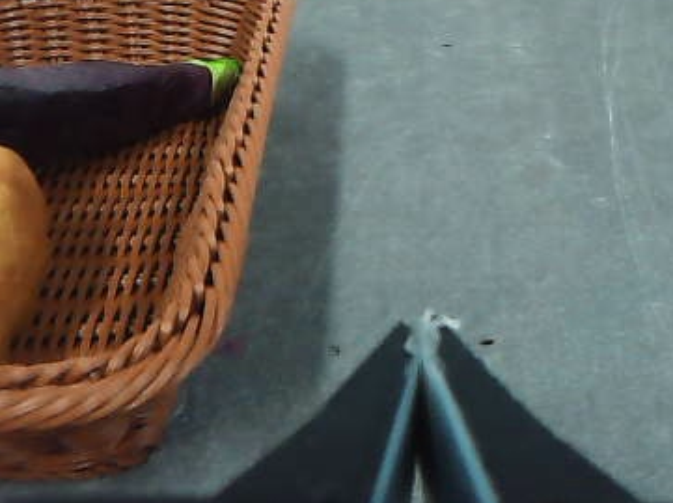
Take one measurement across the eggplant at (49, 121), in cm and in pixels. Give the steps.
True span: about 3.9 cm
Edge pixels: (47, 65), (52, 168)
Apparent span = sqrt((52 - 47)^2 + (168 - 65)^2) = 103 px
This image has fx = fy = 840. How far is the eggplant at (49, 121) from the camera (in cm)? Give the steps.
Depth = focal length * true span / apparent span = 840 * 3.9 / 103 = 31.8 cm
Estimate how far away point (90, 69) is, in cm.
34.1
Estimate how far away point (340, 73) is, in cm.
46.4
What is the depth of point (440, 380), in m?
0.107
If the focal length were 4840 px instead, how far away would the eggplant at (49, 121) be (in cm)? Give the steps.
Depth = focal length * true span / apparent span = 4840 * 3.9 / 103 = 183.3 cm
